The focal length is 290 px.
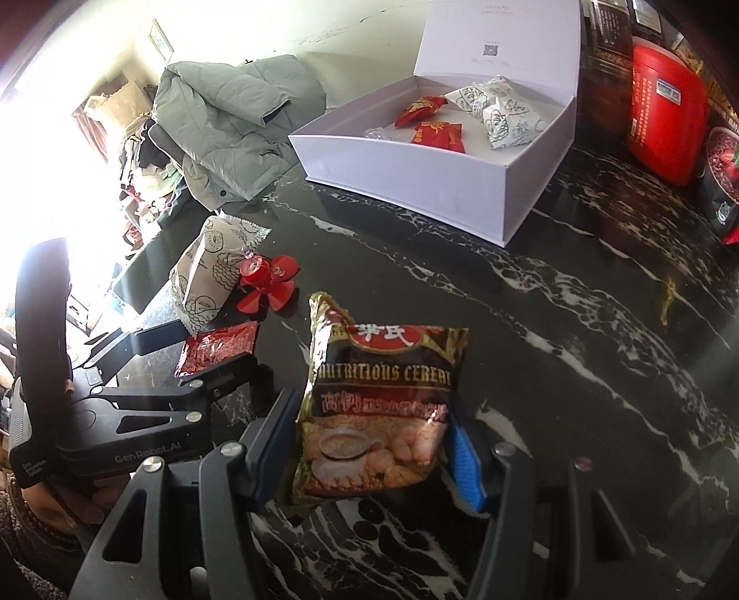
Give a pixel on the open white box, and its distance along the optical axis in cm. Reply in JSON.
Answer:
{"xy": [416, 180], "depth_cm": 17.5}

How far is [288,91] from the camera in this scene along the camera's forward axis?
0.597 metres

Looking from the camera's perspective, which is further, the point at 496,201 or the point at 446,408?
the point at 496,201

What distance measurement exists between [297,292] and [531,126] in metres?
0.268

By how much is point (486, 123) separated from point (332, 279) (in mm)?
224

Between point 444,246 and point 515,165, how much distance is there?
0.242 feet

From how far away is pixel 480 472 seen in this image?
67 millimetres

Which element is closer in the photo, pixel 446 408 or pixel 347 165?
pixel 446 408

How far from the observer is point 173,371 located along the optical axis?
196 millimetres

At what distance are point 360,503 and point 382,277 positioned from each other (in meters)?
0.133

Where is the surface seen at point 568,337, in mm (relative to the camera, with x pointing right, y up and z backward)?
(108, -9, -124)

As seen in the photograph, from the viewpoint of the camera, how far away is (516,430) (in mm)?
112

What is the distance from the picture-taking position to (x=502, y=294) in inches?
5.87

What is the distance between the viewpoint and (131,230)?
1953 mm

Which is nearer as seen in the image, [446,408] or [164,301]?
[446,408]

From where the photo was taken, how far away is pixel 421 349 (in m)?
0.103

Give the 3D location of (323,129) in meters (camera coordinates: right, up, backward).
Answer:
(-0.048, 0.206, -0.255)

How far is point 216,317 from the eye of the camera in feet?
0.690
